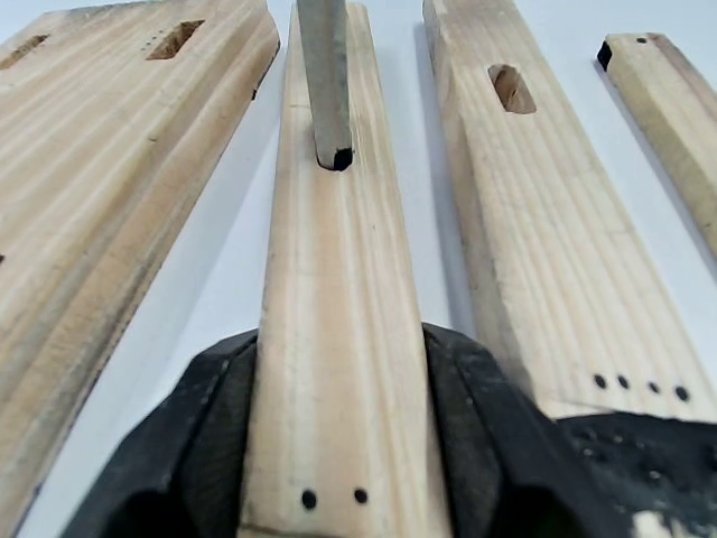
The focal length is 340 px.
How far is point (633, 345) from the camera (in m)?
0.083
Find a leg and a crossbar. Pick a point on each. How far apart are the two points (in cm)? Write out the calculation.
Leg: pixel (335, 335), depth ≈ 8.7 cm
Crossbar: pixel (324, 80), depth ≈ 9.1 cm
Gap in the image plane ≈ 6.8 cm
Depth gap = 9.1 − 8.7 = 0.4 cm
Distance = √(gap in the image plane² + depth gap²) = √(6.8² + 0.4²) = 6.8 cm
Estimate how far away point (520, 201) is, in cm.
11.0
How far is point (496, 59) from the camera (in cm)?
15.8
